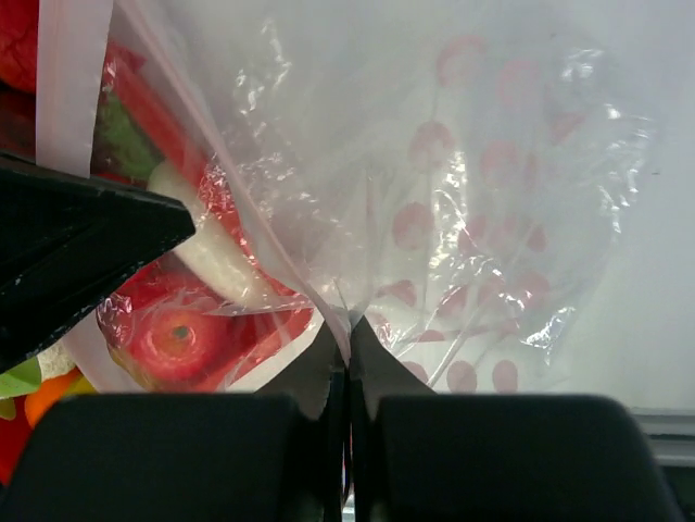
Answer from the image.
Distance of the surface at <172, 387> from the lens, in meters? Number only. 0.297
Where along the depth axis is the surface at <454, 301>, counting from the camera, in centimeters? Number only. 33.4
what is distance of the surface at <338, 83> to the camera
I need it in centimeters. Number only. 30.5
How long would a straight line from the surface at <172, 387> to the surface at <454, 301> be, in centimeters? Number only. 21.8
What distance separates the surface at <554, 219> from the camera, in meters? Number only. 0.312
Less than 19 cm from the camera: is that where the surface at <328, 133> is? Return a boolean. False
